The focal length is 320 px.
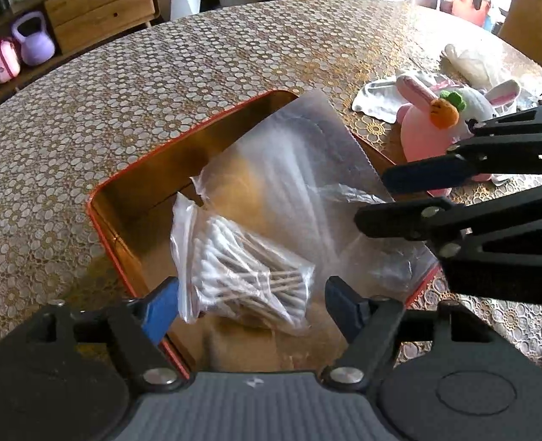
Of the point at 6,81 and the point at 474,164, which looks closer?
the point at 474,164

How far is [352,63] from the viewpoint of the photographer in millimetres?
390

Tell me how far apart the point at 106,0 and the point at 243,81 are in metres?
1.26

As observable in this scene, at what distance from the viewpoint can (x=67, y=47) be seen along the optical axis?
1.08 metres

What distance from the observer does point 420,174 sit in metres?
0.15

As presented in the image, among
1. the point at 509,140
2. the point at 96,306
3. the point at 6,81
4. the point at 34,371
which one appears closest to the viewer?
the point at 34,371

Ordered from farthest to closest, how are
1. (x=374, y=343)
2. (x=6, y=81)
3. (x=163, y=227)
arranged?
(x=6, y=81) > (x=163, y=227) > (x=374, y=343)

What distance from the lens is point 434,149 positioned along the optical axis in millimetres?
229

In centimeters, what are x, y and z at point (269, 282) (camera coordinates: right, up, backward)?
(-0.1, -3.2, -16.2)

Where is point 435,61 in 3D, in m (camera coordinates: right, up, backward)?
(0.266, 0.246, -0.412)

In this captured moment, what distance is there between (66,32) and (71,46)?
0.08 m

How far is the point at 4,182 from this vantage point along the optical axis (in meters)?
0.28

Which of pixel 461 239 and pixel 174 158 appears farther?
pixel 174 158

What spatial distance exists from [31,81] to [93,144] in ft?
4.63

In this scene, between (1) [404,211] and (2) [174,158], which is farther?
(2) [174,158]

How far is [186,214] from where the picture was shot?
0.17 m

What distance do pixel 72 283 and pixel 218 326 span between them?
0.13 meters

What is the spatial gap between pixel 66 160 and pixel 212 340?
0.831 ft

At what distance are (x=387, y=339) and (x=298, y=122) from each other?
0.459ft

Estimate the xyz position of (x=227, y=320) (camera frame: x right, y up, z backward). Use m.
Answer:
(-0.029, -0.068, -0.208)

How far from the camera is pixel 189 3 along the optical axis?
4.356ft

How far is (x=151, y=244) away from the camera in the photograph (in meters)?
0.24

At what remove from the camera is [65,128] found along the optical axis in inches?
12.75
